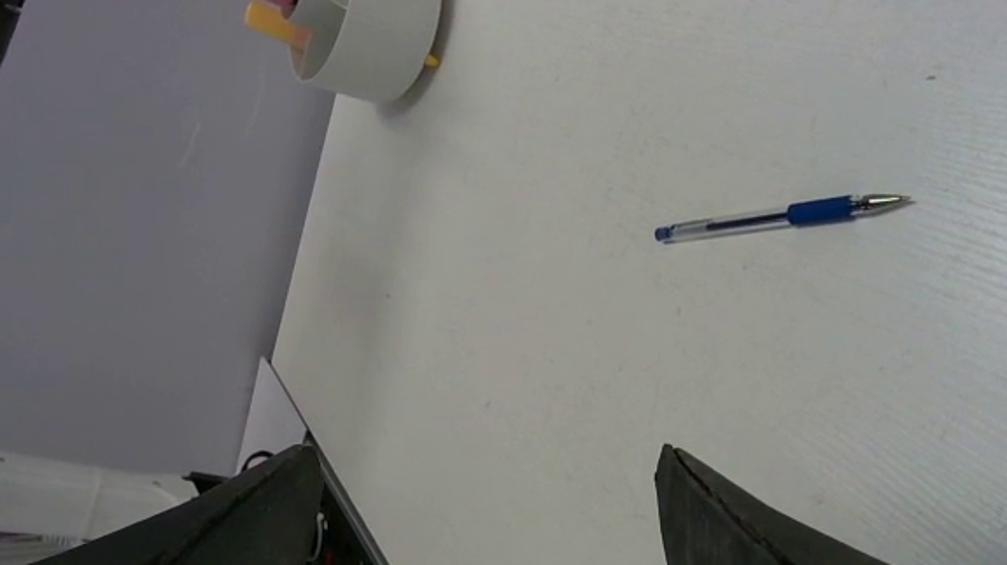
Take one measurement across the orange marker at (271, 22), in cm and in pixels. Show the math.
Real size ~ 5.9 cm
Endpoints: (245, 9), (305, 40)
Apparent size = sqrt((305 - 245)**2 + (40 - 9)**2) = 68 px
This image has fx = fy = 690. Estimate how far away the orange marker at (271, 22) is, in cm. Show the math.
Distance from the camera = focal length * real size / apparent size = 690 * 5.9 / 68 = 59.9 cm
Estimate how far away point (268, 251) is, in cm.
87.2
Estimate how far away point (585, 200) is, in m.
0.455
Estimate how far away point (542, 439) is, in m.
0.476
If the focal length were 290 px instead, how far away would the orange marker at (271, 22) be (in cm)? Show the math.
Distance from the camera = focal length * real size / apparent size = 290 * 5.9 / 68 = 25.2 cm
